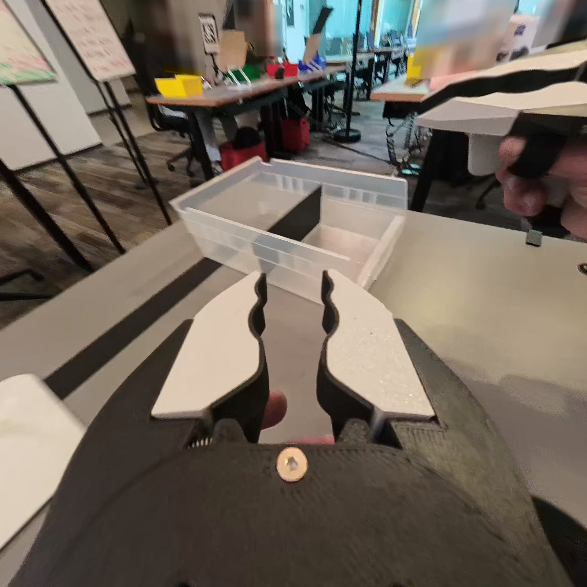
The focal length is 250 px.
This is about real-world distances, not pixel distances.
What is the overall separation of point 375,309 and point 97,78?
155.5 cm

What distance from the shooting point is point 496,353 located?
0.276m

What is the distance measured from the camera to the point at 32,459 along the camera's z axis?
0.743 feet

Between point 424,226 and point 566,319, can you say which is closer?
point 566,319

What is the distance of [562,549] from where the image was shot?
15.9cm

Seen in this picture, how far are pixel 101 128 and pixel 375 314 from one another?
18.335ft

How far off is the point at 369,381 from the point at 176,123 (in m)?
3.089

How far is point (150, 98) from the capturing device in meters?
1.955

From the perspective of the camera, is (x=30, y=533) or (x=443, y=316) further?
(x=443, y=316)

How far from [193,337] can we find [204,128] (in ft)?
8.748

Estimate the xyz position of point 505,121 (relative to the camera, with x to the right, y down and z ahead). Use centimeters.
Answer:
(14.1, -11.5, 16.4)

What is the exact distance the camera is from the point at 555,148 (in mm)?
163

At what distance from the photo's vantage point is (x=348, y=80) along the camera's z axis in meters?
3.797

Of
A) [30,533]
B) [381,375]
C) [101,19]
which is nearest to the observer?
[381,375]

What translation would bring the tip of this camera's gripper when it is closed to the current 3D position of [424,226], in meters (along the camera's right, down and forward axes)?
(0.243, -0.114, 0.317)

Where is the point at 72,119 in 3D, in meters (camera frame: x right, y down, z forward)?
(-2.966, -2.335, 3.302)

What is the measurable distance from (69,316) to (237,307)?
1.293 ft

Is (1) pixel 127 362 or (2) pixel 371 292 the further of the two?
(2) pixel 371 292

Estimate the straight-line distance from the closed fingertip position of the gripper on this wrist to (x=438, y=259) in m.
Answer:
0.344

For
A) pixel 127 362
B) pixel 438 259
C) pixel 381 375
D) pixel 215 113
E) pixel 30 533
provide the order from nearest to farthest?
pixel 381 375
pixel 30 533
pixel 127 362
pixel 438 259
pixel 215 113

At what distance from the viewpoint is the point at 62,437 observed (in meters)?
0.238

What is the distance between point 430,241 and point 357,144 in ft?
10.913

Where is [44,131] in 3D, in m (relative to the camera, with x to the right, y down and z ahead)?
(-0.986, -0.639, 0.974)

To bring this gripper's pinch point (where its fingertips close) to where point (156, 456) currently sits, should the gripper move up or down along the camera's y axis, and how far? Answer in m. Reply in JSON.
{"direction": "down", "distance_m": 0.046}

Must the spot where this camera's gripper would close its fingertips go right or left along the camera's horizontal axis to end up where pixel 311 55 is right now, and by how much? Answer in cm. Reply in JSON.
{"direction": "right", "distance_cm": 20.3}

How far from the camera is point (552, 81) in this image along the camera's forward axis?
0.174 meters

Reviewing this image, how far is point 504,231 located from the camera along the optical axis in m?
0.435
